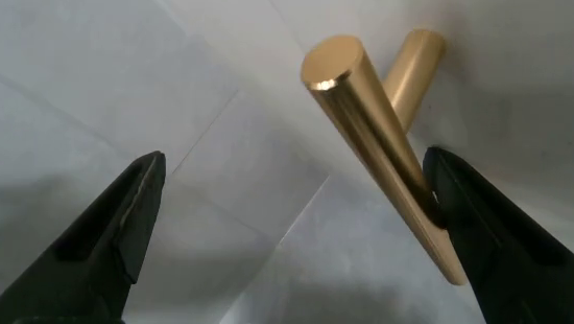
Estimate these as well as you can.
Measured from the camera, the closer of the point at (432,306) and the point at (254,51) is the point at (254,51).
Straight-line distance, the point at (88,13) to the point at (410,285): 28.0 inches.
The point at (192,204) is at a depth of 26.1 inches.
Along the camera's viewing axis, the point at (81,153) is 19.5 inches out.
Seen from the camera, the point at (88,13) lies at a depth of 16.5 inches.
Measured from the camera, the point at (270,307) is 32.6 inches away.
